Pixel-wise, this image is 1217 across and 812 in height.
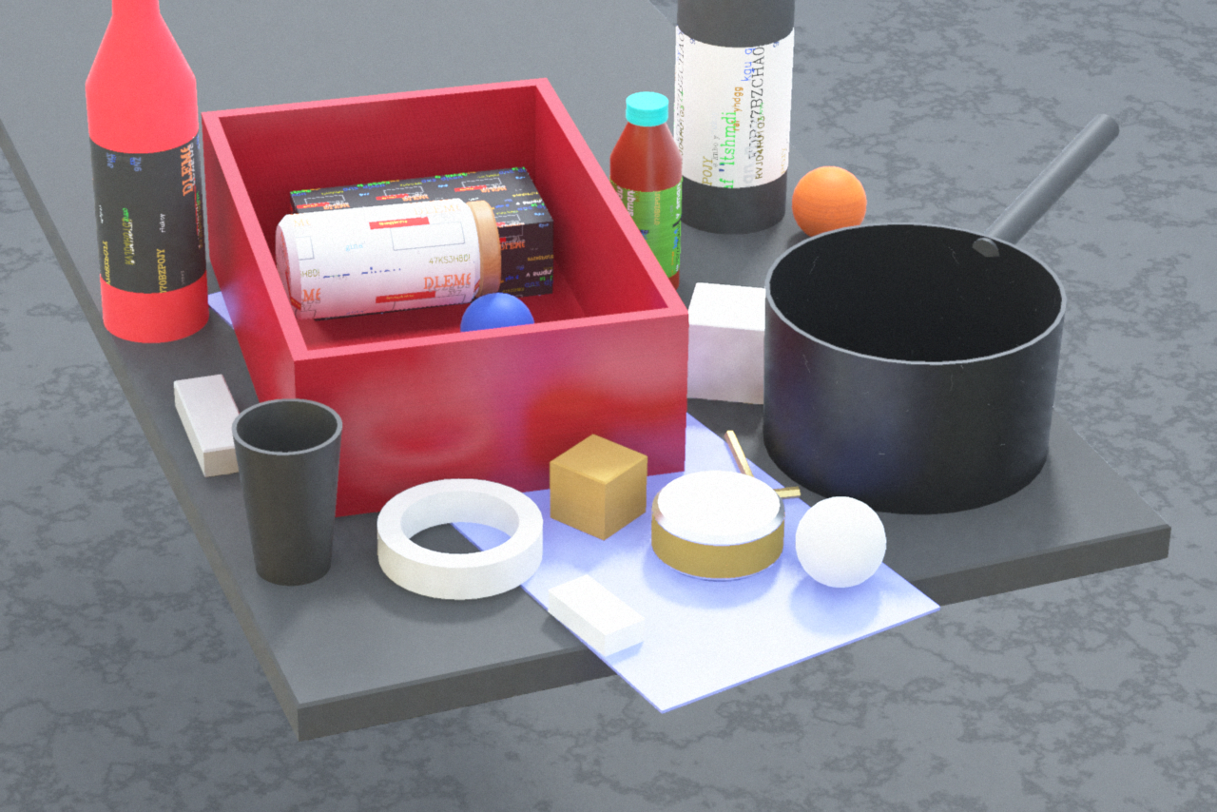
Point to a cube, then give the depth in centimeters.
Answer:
[598,487], 203.4 centimeters

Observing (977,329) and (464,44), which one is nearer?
(977,329)

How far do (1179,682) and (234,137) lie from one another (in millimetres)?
1231

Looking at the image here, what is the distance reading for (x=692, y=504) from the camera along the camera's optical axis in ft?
6.647

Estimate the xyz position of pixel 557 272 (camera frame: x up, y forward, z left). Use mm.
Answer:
(99, 2365, 38)

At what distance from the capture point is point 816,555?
1.980 meters

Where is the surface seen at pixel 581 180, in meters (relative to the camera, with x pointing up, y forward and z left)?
(0.161, 2.268, 0.019)

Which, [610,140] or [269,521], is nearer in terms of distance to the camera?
[269,521]

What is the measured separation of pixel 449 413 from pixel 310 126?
0.372m

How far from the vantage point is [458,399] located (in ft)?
6.738

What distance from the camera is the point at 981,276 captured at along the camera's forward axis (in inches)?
86.55

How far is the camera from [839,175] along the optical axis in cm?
239.8

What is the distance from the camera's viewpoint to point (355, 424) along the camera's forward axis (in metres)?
2.042

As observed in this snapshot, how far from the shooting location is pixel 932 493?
2.080 meters

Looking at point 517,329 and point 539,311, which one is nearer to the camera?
point 517,329

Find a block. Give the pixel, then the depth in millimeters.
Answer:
(596,615), 1949 millimeters

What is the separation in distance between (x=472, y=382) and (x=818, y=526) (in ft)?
0.807

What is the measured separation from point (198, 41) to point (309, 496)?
0.867 metres

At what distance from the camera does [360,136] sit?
7.727 ft
